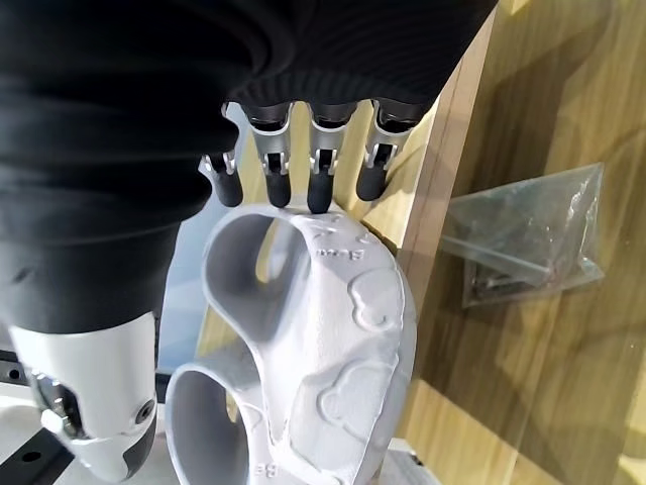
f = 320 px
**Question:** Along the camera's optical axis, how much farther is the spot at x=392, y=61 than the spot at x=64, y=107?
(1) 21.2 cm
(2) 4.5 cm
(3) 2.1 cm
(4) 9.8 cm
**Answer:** (3) 2.1 cm

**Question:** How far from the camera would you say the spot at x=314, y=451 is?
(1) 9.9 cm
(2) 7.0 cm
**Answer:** (1) 9.9 cm

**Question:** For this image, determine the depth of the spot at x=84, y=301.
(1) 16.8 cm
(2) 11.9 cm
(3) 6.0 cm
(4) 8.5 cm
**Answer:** (3) 6.0 cm

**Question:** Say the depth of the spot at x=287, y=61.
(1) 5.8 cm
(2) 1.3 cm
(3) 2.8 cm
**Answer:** (1) 5.8 cm

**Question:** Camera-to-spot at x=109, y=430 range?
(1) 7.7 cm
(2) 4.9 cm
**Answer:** (1) 7.7 cm

